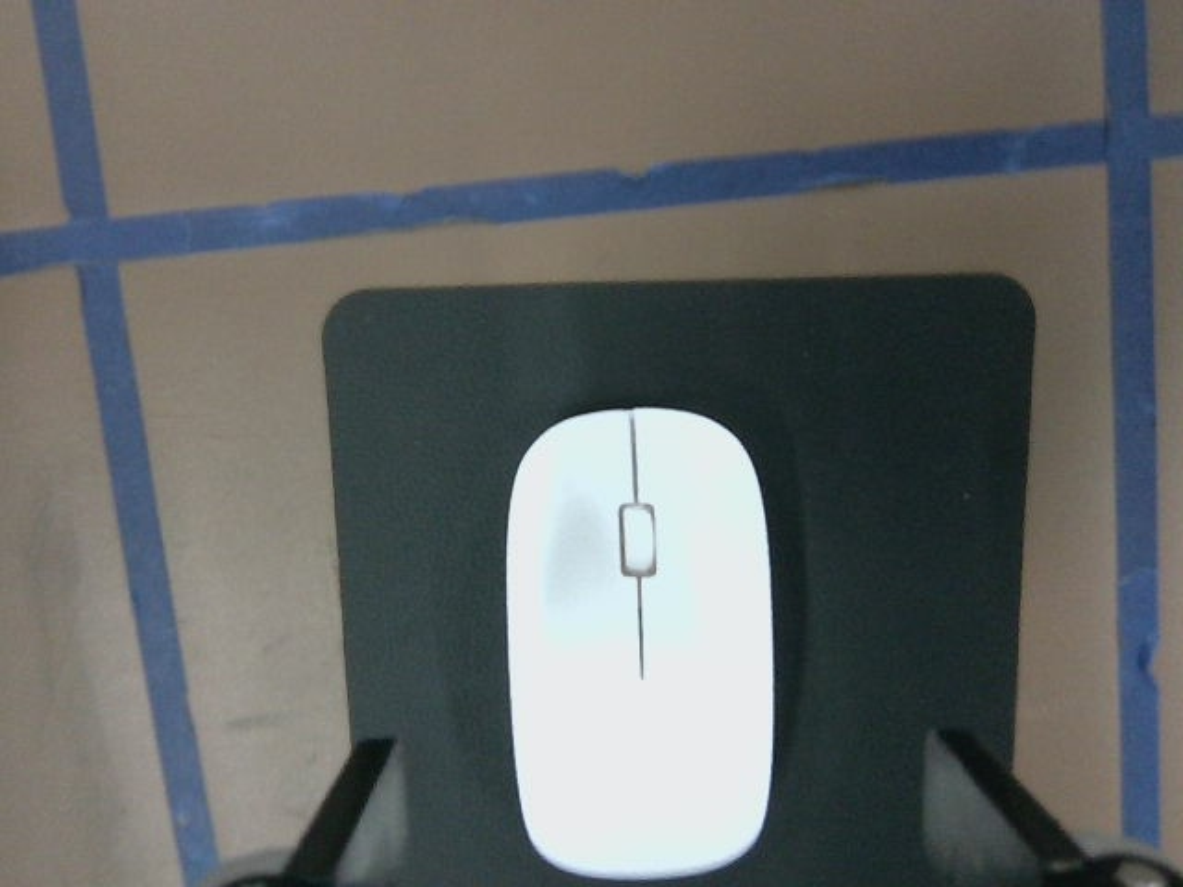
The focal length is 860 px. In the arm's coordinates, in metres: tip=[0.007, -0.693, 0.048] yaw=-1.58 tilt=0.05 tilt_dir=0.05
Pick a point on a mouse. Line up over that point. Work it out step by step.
Mouse: at (638, 577)
Going straight down, the gripper lands at: (648, 690)
Offset right in the picture ~ -0.002 m
Offset up in the picture ~ 0.026 m
Picture right, in the arm's axes = (cos(yaw), sin(yaw)) = (cos(-1.58), sin(-1.58)) = (-0.009, -1.000)
Picture up, in the arm's axes = (-sin(yaw), cos(yaw)) = (1.000, -0.009)
Move = offset right * picture right + offset up * picture up = -0.002 * (-0.009, -1.000) + 0.026 * (1.000, -0.009) = (0.026, 0.002) m
New position = tip + move = (0.007, -0.693) + (0.026, 0.002) = (0.033, -0.691) m
Distance to move = sqrt(0.026**2 + 0.002**2) = 0.026 m
Already lined up (within 0.02 m)? 0.026 >= 0.02, so no
